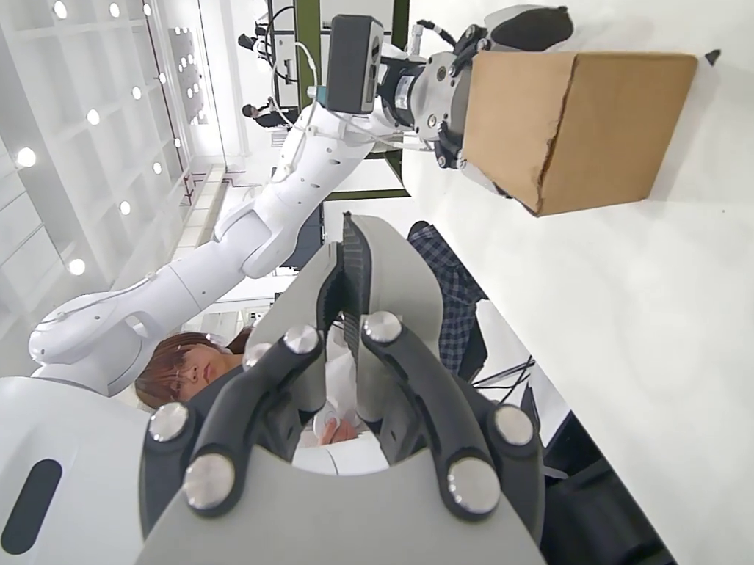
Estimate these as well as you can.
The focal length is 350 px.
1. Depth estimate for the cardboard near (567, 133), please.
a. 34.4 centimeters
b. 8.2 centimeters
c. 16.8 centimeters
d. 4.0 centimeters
c
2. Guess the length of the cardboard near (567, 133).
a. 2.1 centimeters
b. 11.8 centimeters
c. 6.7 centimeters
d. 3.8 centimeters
b
